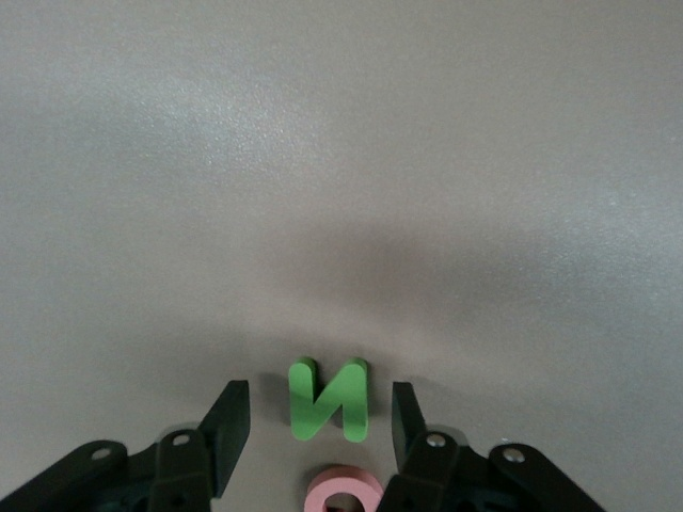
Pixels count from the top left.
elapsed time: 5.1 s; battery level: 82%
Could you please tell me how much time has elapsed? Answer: The elapsed time is 5.1 s.
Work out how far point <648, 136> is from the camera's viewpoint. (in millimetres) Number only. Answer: 145
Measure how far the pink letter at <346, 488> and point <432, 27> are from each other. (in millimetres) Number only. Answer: 176
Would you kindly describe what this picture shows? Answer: Two black gripper jaws reach in from the bottom of the picture over a plain greyish surface, with a green letter-shaped piece and a partly visible pink rounded piece between them.
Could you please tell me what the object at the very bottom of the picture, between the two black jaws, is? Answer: A pink, ring-shaped letter piece
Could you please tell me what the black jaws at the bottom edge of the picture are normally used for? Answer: Gripping and picking up objects
